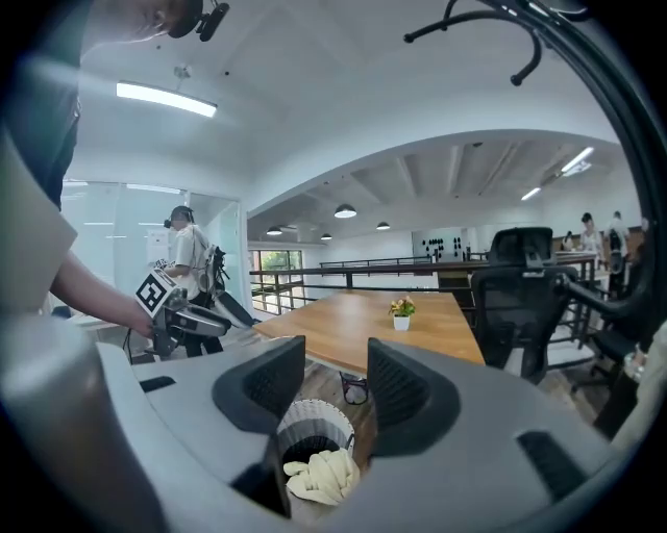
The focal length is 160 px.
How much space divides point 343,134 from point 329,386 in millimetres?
2606

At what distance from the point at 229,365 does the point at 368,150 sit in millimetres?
1839

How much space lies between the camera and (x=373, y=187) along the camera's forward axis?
5029 millimetres

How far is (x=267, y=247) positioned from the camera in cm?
570.0

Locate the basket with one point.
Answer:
(310, 419)

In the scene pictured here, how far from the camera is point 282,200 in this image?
234.9cm

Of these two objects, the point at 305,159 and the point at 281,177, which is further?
the point at 281,177

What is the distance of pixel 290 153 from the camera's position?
2.038m

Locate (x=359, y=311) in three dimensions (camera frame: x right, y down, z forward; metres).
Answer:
(0.141, 0.296, 0.915)

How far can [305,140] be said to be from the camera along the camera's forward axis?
73.23 inches

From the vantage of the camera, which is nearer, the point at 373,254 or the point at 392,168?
the point at 392,168

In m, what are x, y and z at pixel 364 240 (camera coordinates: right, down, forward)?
(1.288, -0.986, 6.958)

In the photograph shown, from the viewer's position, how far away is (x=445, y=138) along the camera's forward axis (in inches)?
40.35

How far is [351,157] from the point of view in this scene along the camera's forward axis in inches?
58.93

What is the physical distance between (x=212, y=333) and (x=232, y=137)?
3.401 metres

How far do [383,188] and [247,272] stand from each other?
4934 mm

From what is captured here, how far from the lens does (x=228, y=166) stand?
2.279 m

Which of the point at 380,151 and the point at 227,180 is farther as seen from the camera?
the point at 227,180
